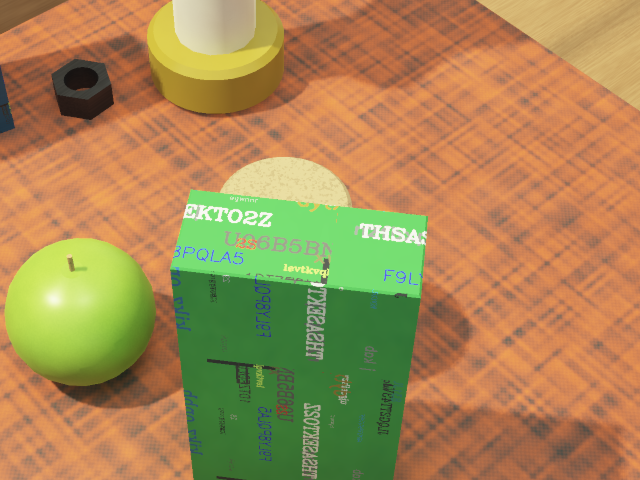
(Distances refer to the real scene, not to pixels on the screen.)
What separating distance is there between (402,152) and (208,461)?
0.24 metres

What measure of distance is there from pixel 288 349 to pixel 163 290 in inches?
7.21

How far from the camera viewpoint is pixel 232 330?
18.34 inches

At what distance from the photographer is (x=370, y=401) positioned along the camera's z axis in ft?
1.62

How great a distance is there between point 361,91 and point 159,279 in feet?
0.61

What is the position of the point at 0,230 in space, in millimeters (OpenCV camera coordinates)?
(-175, -5, 662)

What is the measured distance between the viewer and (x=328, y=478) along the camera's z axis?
546 millimetres

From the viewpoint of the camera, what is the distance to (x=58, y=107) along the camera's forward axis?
0.72 metres

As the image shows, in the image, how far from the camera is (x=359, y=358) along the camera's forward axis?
1.541ft

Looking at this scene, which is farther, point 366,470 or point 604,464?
point 604,464

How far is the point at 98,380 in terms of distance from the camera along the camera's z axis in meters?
0.58

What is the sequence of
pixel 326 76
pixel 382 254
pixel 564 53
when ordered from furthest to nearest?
pixel 564 53 > pixel 326 76 > pixel 382 254

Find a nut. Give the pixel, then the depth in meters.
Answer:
[80,79], 0.729 meters

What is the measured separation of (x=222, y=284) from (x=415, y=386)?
0.19 meters

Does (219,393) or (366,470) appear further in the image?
(366,470)

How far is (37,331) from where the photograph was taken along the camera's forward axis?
556 millimetres

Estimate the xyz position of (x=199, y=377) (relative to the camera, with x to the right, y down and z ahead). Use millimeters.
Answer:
(-49, 56, 495)

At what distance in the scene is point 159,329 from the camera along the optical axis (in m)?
0.62
